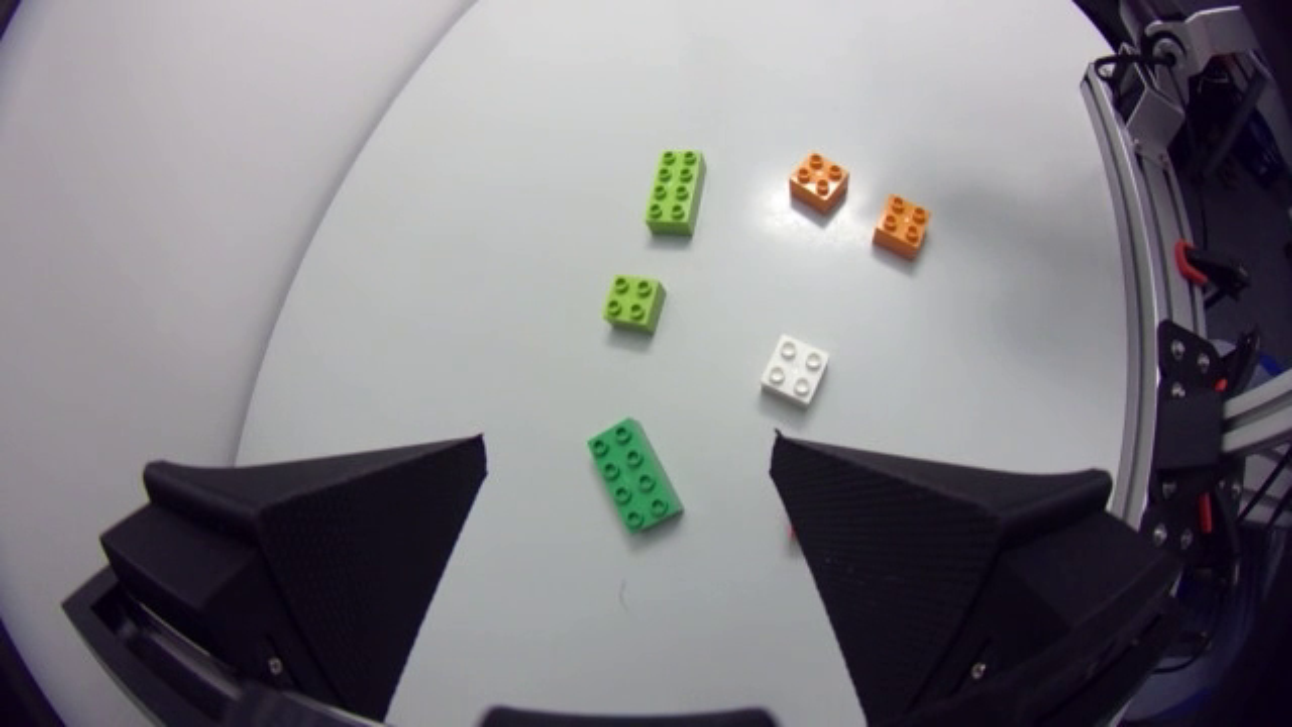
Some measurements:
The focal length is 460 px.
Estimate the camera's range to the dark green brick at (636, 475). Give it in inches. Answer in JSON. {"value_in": 10.1}
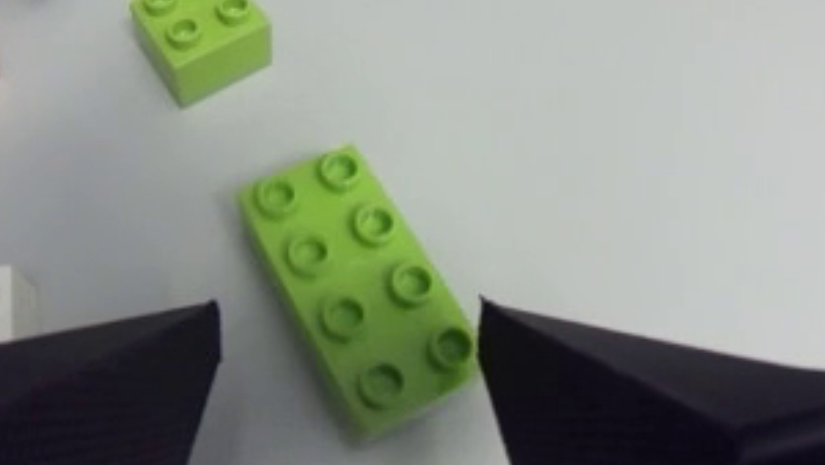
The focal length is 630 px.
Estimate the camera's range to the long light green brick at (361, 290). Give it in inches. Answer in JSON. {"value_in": 5.3}
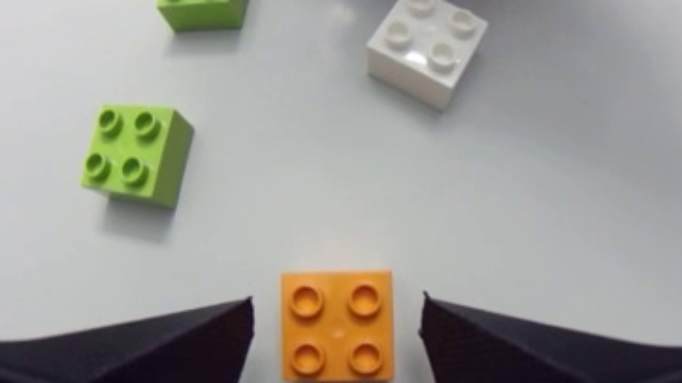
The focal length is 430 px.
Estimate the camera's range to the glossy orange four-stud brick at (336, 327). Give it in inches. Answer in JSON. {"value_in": 4.5}
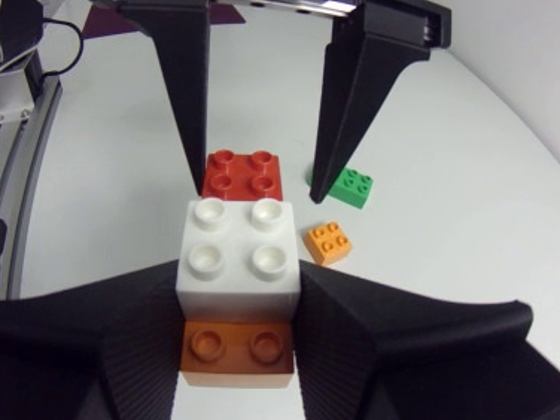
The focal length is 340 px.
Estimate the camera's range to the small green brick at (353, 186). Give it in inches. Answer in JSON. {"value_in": 13.4}
